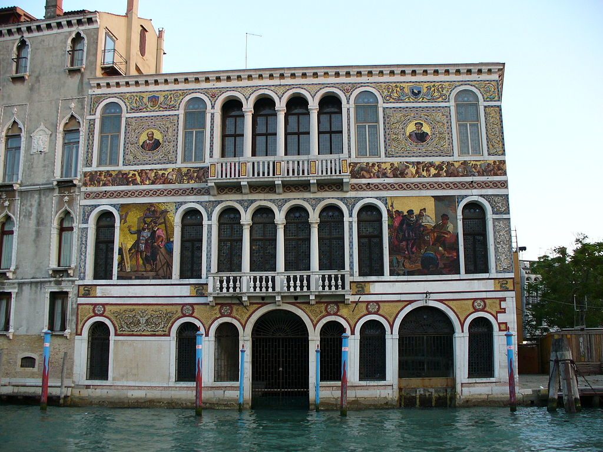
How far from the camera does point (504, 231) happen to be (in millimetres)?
24922

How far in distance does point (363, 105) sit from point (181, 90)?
728cm

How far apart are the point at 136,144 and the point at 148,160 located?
2.89 ft

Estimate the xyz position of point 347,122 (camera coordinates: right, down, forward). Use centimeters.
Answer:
(175, -397, 2606)

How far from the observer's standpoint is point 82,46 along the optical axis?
92.6 ft

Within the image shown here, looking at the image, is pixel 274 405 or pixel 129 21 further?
pixel 129 21

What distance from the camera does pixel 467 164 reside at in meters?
25.4

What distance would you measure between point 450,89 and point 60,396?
18754mm

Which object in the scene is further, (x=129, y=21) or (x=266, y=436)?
(x=129, y=21)

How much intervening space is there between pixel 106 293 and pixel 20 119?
28.0 ft

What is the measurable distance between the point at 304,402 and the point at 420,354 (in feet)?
15.2

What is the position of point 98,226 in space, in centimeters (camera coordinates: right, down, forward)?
(-807, 1, 2689)

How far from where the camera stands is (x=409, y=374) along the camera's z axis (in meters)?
24.8

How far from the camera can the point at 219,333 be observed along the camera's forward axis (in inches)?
1007

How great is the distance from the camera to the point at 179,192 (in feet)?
86.3

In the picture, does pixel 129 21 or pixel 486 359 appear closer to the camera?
pixel 486 359

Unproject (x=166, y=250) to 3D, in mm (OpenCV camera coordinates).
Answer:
(-5199, 940, 26078)

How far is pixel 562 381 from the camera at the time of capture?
2312 centimetres

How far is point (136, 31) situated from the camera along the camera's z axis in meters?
31.1

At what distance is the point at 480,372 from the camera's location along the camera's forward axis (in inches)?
964

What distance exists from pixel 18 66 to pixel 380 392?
20158mm

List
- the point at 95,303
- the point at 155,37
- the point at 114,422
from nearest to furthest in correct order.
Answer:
the point at 114,422 < the point at 95,303 < the point at 155,37

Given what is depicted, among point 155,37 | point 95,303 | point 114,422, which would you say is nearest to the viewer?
point 114,422
